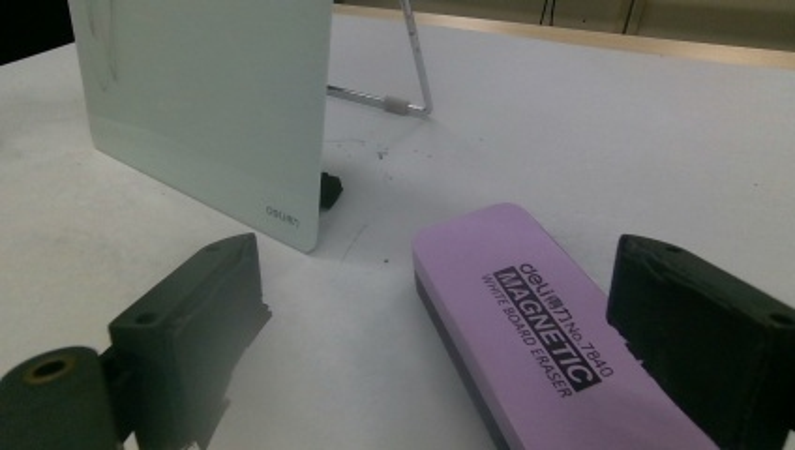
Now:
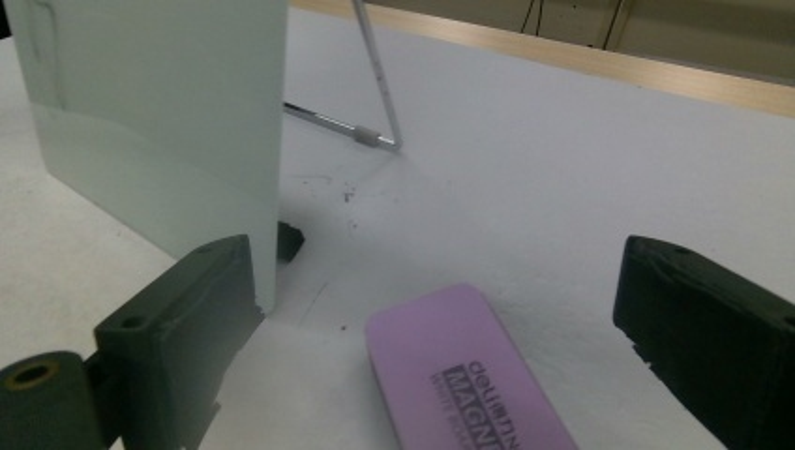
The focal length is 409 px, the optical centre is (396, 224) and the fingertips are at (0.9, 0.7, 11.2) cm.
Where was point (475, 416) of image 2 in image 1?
[531, 307]
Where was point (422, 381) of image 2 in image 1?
[475, 282]
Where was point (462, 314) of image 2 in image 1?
[508, 226]
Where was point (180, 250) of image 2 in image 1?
[224, 205]
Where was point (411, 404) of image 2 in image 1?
[465, 300]
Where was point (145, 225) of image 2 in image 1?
[189, 183]
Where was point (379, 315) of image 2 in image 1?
[428, 230]
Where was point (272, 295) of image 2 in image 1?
[315, 236]
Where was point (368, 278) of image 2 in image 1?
[407, 219]
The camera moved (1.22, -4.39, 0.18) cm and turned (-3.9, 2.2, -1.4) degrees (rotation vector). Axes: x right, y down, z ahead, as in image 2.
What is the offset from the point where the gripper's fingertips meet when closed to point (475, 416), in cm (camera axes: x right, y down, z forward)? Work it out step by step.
Same point in image 1: (531, 307)
Lens distortion: small
Corrected for the turn = (531, 307) rotated by (3.9, -2.2, 1.4) degrees = (511, 281)
Disparity in y = 281 - 416 = -135 px
Pixels from centre = 281 - 224 = 57 px
Depth = (focal length * move down - pixels from centre * move ahead) / disparity = (409 * (-4.39) - 57 * 0.18) / (-135) = (-1795.51 - 10.26) / (-135) = -1805.77 / (-135) = 13.4 cm
Right of the camera = (x - centre x) * depth / focal length = (475 - 396) * 13.4 / 409 = 2.6 cm
Down from the camera = (y - centre y) * depth / focal length = (416 - 224) * 13.4 / 409 = 6.3 cm
Offset = (right, down, depth) - fingertips = (2.6, 6.3, 13.4) - (0.9, 0.7, 11.2) = (1.7, 5.6, 2.2) cm
Between the fingers? no
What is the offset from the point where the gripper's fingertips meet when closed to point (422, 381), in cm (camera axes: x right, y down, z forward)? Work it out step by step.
Same point in image 1: (475, 282)
Lens distortion: small
Corrected for the turn = (475, 282) rotated by (3.9, -2.2, 1.4) degrees = (457, 255)
Disparity in y = 255 - 381 = -126 px
Pixels from centre = 255 - 224 = 31 px
Depth = (focal length * move down - pixels from centre * move ahead) / disparity = (409 * (-4.39) - 31 * 0.18) / (-126) = (-1795.51 - 5.58) / (-126) = -1801.09 / (-126) = 14.3 cm
Right of the camera = (x - centre x) * depth / focal length = (422 - 396) * 14.3 / 409 = 0.9 cm
Down from the camera = (y - centre y) * depth / focal length = (381 - 224) * 14.3 / 409 = 5.5 cm
Offset = (right, down, depth) - fingertips = (0.9, 5.5, 14.3) - (0.9, 0.7, 11.2) = (0.0, 4.8, 3.1) cm
Between the fingers? no
